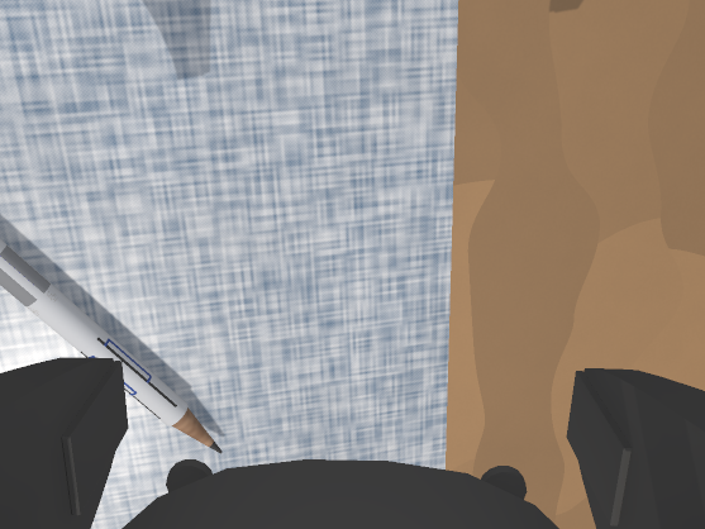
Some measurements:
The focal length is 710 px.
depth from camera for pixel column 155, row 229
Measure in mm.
Close to 199 mm.
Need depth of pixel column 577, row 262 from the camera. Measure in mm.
It's roughly 235 mm from the lens.
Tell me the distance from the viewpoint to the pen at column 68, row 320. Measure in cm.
19.5 cm.
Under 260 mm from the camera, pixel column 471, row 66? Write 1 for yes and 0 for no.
1
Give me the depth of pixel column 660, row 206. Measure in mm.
I'd say 234 mm.
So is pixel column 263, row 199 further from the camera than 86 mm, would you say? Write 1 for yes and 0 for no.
1
